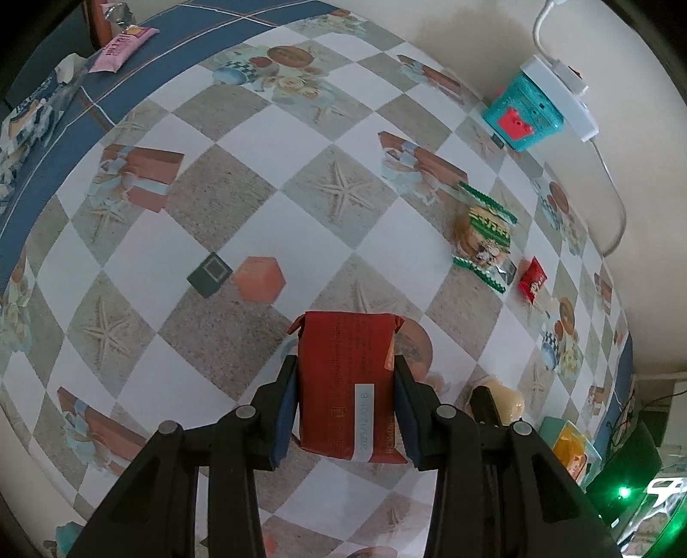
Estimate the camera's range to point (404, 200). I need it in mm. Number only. 190
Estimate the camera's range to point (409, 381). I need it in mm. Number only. 95
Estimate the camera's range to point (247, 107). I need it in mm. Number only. 166
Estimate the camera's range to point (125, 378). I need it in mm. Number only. 122
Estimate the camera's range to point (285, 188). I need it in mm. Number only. 167
